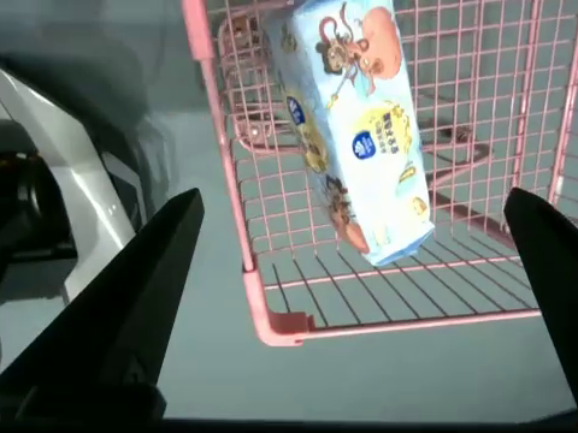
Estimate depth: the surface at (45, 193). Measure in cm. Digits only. 74.0
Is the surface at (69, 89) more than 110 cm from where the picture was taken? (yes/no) no
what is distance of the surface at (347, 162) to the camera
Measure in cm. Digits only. 29.2
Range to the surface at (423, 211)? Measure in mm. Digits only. 325
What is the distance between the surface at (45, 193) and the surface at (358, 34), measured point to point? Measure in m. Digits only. 0.685
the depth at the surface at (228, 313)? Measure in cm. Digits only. 119.4
